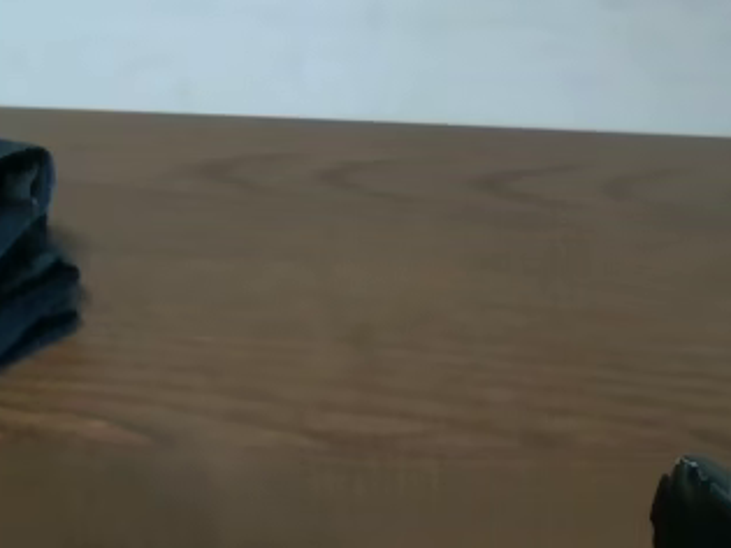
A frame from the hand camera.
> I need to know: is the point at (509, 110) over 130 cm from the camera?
No.
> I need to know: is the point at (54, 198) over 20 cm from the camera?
Yes.
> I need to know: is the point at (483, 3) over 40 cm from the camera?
Yes.
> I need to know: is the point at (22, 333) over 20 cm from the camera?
Yes.
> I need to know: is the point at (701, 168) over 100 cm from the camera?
No.
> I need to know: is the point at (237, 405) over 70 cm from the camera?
No.
